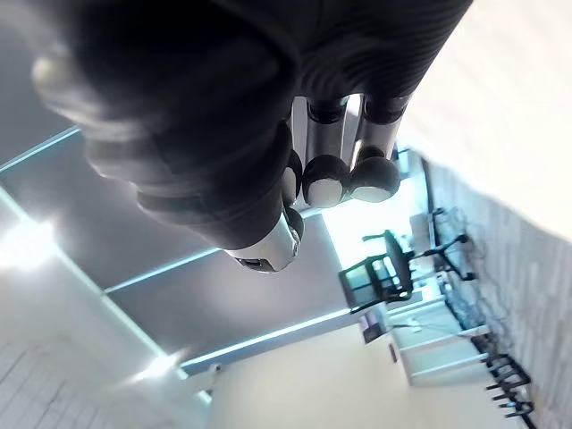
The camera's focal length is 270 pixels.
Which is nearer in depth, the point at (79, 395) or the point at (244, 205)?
point at (244, 205)
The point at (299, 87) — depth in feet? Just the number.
0.3
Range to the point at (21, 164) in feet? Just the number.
5.8
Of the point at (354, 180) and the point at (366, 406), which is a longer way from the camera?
point at (366, 406)
